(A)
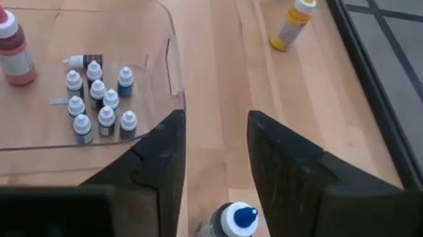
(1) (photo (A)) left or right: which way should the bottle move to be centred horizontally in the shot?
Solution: right
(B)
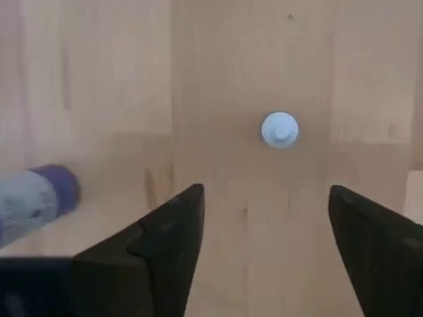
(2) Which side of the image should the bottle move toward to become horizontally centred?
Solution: right
